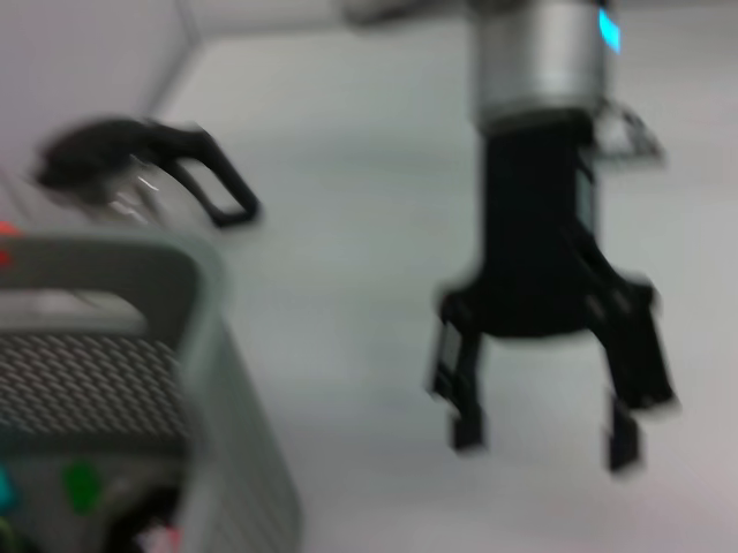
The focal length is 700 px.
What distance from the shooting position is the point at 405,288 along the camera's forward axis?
48.5 cm

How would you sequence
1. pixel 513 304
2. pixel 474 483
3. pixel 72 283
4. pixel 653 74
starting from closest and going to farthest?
pixel 513 304, pixel 72 283, pixel 474 483, pixel 653 74

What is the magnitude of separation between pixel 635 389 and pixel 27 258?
260 millimetres

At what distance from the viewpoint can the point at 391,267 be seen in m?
0.50

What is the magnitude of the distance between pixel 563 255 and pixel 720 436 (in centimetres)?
18.2

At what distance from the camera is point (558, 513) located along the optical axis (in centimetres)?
36.6

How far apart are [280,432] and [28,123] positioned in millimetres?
317

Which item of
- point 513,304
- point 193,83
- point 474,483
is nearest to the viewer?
point 513,304

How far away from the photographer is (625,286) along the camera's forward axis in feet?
0.89

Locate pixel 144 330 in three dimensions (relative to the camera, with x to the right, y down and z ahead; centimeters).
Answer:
(-10.4, 2.3, 33.9)

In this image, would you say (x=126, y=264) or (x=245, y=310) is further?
(x=245, y=310)

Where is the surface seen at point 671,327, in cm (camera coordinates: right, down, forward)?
(18.8, 2.8, 42.9)

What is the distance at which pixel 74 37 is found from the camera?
1.971ft

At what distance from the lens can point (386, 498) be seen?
1.269ft

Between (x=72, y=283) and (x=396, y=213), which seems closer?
(x=72, y=283)

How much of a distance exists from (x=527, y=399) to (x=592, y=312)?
15.3cm

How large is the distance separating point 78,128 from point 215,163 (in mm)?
92

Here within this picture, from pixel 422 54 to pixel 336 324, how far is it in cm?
33.1

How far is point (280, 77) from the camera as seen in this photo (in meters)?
0.70

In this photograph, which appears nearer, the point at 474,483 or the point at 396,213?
the point at 474,483

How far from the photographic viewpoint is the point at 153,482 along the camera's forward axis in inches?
16.19

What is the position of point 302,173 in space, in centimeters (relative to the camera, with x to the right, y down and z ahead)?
(-5.0, -9.1, 59.0)

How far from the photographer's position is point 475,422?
1.025 ft
